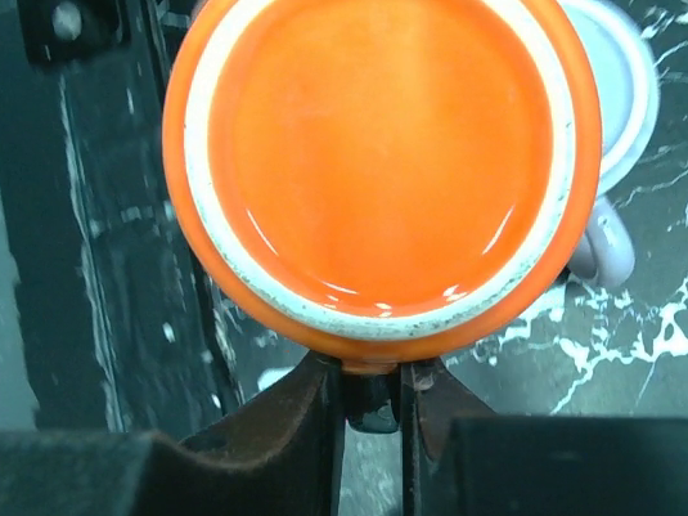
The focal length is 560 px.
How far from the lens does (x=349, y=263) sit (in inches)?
4.16

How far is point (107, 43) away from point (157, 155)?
0.085m

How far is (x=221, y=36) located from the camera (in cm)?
10.0

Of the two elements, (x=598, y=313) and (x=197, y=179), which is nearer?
(x=197, y=179)

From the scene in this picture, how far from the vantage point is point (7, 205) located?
0.383 m

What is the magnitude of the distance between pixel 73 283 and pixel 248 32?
0.309 metres

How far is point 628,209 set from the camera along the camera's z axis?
0.292m

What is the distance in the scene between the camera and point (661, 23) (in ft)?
0.984

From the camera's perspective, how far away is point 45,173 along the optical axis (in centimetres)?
38.0

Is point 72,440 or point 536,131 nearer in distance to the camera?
point 72,440

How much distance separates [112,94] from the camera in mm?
377

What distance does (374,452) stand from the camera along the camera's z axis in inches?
12.12

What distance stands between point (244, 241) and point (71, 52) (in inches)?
13.78

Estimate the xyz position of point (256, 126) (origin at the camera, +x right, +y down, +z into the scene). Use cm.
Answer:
(-1.6, -2.4, 10.5)

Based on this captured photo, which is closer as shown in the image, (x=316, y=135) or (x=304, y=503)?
(x=304, y=503)

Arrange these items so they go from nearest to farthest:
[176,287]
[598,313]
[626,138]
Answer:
[626,138] < [598,313] < [176,287]

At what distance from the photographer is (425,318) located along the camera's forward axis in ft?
0.331

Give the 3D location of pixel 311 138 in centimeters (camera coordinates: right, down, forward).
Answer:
(-0.6, -2.2, 10.4)

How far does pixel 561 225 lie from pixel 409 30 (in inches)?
1.75

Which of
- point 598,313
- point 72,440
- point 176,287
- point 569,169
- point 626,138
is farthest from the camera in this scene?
point 176,287

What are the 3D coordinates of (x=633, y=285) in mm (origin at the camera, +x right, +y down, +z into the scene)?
(157, 14, 286)

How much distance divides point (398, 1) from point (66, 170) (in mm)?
334

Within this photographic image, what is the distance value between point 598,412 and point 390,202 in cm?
23.7
